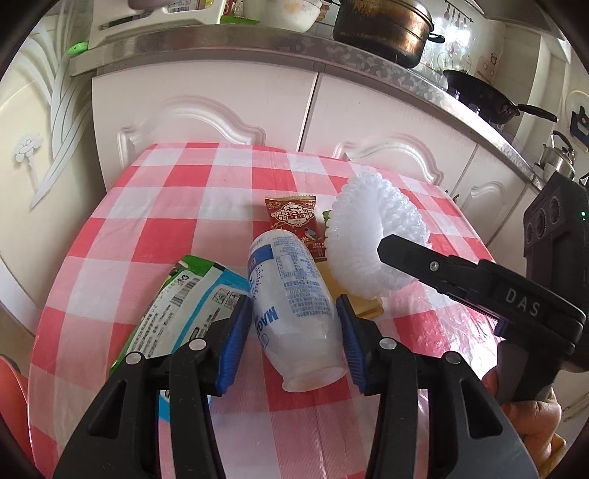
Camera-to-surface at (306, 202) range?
about 22.8 centimetres
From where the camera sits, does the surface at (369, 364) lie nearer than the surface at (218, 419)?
yes
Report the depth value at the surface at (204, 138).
about 32.3 centimetres
